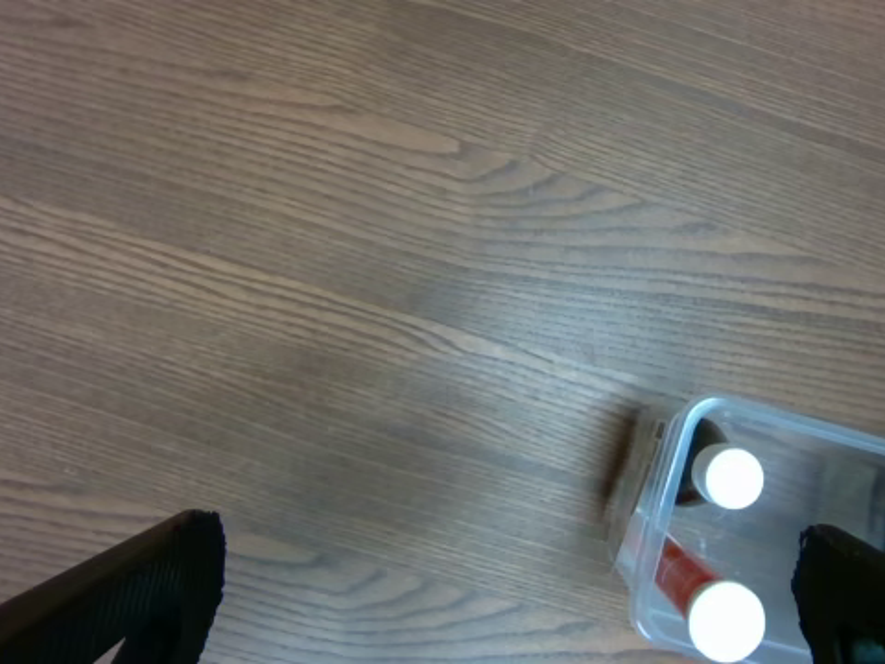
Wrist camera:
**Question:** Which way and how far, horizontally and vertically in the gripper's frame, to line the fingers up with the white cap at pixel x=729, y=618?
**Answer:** The in-plane displacement from the gripper axis to the white cap at pixel x=729, y=618 amounts to 9.8 cm to the right and 15.7 cm down.

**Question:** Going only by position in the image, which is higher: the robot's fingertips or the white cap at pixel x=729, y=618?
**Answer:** In the image, the robot's fingertips appear higher than the white cap at pixel x=729, y=618.

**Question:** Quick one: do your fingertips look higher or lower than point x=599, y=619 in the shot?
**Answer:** The fingertips are higher in the shot.

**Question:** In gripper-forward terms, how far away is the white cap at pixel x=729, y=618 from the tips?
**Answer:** Approx. 11.0 cm.

